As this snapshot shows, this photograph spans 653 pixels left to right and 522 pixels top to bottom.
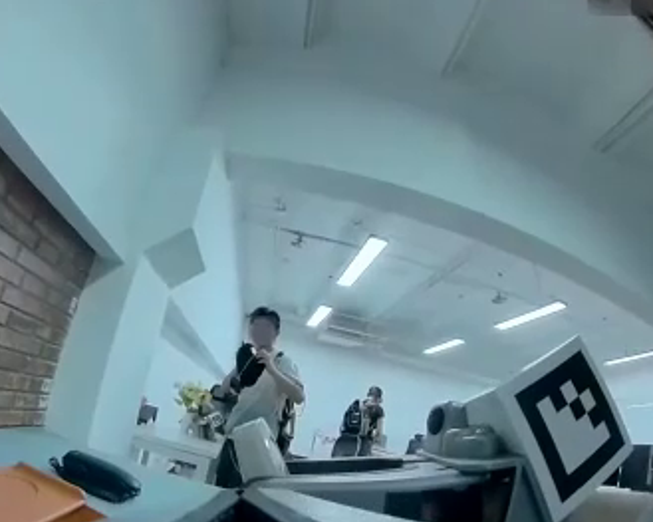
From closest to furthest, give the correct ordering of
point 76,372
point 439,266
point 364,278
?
point 76,372 → point 439,266 → point 364,278

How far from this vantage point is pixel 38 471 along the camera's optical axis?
0.227 meters

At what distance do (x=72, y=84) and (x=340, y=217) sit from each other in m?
2.873

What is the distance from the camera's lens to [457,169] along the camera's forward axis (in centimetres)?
169.0

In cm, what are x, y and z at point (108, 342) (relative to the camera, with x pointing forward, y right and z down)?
(81.3, -73.2, 24.8)

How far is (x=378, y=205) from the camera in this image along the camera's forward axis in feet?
5.498

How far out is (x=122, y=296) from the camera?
896 millimetres

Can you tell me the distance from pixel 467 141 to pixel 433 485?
2.045 metres

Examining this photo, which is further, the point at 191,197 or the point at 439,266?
the point at 439,266

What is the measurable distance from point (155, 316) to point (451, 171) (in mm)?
1654

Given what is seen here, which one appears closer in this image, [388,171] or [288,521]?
[288,521]

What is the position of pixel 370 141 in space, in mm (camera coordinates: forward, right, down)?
(1622, 235, -610)

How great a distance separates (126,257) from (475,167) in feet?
5.913

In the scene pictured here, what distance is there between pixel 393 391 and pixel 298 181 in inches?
171.67

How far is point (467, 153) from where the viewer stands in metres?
1.769

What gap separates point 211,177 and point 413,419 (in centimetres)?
502.0

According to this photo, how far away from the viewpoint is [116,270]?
93.1 centimetres

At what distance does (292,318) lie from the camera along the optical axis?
508.6cm

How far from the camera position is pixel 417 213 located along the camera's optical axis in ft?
5.525

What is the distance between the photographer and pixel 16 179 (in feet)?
1.731

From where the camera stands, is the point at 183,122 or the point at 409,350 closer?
the point at 183,122

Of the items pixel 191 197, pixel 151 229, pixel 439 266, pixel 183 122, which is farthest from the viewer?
pixel 439 266

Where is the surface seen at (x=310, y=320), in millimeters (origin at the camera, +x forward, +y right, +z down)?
(5018, -244, 980)
